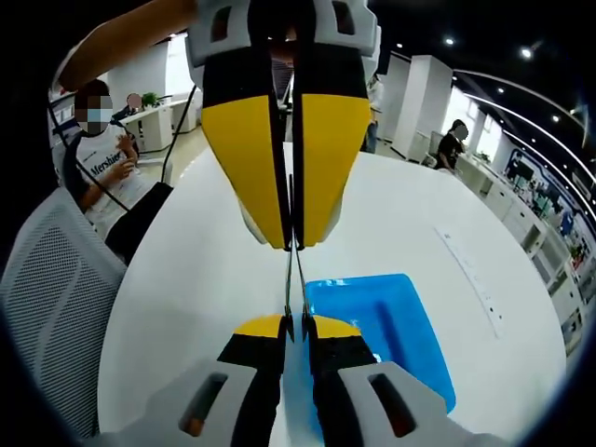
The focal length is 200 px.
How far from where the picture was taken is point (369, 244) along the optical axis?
0.306 metres

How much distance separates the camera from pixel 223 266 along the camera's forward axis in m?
0.236

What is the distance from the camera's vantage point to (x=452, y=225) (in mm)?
399

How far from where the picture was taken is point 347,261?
0.274m

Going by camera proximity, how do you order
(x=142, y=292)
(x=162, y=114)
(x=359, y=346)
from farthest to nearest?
(x=162, y=114)
(x=142, y=292)
(x=359, y=346)

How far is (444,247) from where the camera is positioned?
328 mm

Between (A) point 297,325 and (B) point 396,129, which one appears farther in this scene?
(B) point 396,129

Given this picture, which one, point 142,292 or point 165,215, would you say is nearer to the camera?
point 142,292

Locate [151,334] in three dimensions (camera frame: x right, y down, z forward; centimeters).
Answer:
(-16.2, 11.6, 14.4)

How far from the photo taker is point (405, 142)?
3.365 meters

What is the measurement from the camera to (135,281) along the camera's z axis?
185 millimetres

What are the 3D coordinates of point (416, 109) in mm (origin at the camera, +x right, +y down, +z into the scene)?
(2299, -2346, 2869)

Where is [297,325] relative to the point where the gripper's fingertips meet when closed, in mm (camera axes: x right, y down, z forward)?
(-7, 42, 66)

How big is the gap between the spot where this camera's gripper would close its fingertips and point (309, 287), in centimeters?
4.8

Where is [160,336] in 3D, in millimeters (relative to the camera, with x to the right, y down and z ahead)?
(-149, 116, 147)

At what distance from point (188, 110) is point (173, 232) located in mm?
4066

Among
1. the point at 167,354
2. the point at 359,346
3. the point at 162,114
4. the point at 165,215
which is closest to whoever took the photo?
the point at 359,346

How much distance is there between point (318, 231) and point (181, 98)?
491.4 centimetres

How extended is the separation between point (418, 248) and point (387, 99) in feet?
14.760

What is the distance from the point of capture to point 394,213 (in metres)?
0.391

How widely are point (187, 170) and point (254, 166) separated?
1.573ft

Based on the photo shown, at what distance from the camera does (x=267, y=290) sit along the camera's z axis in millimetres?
221

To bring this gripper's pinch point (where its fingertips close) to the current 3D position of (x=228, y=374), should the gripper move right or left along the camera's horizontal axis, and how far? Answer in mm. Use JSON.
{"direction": "left", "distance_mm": 29}

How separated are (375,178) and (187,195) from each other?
482 mm

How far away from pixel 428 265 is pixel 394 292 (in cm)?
13.8

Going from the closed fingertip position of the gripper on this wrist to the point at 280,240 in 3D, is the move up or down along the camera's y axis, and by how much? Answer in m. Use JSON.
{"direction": "up", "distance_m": 0.058}
